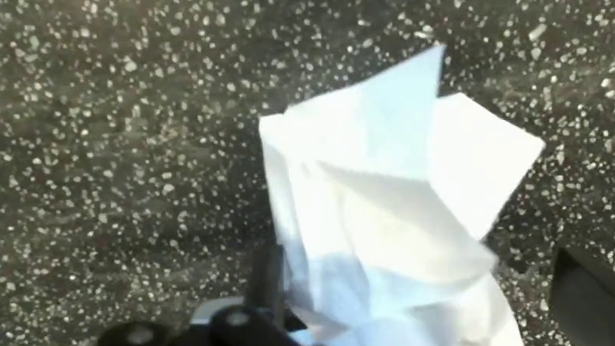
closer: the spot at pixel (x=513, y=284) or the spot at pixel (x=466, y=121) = The spot at pixel (x=466, y=121)
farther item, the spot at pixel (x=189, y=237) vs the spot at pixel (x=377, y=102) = The spot at pixel (x=189, y=237)
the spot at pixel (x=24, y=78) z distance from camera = 17.3 cm
